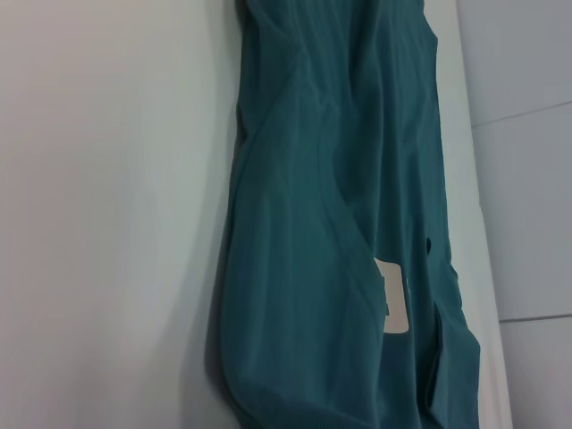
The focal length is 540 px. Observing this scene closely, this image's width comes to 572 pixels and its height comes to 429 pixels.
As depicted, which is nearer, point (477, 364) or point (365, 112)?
point (365, 112)

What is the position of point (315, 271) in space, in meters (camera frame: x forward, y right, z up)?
(0.287, 0.019, -0.028)

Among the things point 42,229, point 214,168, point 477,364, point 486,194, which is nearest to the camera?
point 42,229

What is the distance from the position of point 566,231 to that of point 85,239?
93.6 cm

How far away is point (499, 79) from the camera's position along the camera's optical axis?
1.081 metres

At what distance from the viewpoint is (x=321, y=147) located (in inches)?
12.74

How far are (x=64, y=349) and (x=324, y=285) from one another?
16.6 centimetres

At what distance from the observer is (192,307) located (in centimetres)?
20.0

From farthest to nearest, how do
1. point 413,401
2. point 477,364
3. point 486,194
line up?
1. point 486,194
2. point 477,364
3. point 413,401

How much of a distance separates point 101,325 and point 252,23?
0.579ft

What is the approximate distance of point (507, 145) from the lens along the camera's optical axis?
3.373ft

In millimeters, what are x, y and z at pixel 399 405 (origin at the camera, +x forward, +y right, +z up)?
(339, 74, -116)

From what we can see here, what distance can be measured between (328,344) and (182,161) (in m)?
0.129

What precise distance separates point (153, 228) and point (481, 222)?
85.3 centimetres

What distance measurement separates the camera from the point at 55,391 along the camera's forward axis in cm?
14.3

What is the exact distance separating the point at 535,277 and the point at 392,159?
2.001 feet

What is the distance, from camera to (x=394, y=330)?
1.214 ft

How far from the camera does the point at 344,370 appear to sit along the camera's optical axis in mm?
280

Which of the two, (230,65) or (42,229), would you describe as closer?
(42,229)

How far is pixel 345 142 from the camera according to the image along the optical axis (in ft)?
1.209

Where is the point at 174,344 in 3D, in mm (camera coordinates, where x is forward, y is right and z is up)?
(188, -36, -43)

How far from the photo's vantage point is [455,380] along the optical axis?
1.564ft

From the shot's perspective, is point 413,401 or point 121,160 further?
point 413,401
